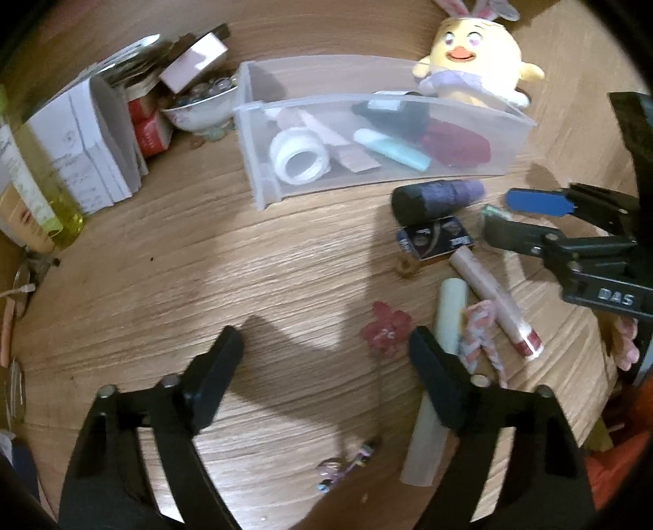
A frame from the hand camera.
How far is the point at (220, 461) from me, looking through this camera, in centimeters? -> I'd estimate 8.3cm.
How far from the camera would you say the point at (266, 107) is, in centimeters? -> Its depth is about 10.9cm.
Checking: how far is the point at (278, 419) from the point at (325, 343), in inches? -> Estimated: 1.8in.
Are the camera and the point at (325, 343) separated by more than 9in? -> no
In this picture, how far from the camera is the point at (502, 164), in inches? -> 7.6in or so.
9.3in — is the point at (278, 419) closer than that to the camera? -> yes
